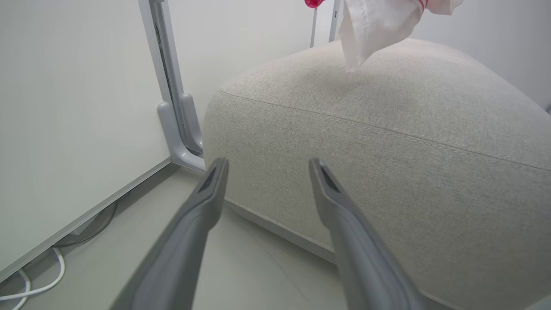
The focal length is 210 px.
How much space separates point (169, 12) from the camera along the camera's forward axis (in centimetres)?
49.6

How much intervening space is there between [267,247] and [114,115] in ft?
1.469

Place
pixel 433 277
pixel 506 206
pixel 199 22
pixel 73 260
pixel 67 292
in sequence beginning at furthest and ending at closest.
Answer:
pixel 199 22 > pixel 73 260 > pixel 67 292 > pixel 433 277 > pixel 506 206

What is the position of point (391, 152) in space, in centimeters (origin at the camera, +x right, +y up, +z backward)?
(13.3, -0.5, -24.0)

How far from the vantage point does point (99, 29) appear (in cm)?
38.1

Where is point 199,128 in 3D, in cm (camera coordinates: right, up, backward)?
(-24.7, 6.3, -67.7)

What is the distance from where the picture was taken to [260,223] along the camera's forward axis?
1.463ft

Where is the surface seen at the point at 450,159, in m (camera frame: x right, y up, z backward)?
(0.185, -0.012, -0.218)

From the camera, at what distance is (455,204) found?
217 millimetres

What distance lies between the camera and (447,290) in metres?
0.260

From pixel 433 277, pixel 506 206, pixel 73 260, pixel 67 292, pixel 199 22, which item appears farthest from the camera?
pixel 199 22

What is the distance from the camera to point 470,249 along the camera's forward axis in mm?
223

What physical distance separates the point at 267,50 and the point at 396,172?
867mm

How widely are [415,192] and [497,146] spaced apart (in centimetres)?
9.3

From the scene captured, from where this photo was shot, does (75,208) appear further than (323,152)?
Yes

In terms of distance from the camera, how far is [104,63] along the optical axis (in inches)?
15.98

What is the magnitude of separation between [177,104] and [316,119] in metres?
0.471

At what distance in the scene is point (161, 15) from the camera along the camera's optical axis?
481 mm

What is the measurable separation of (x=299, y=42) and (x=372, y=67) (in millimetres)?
1022

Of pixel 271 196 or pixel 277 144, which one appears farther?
pixel 271 196

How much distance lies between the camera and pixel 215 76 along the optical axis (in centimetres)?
69.9

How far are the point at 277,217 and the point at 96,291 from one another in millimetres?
382
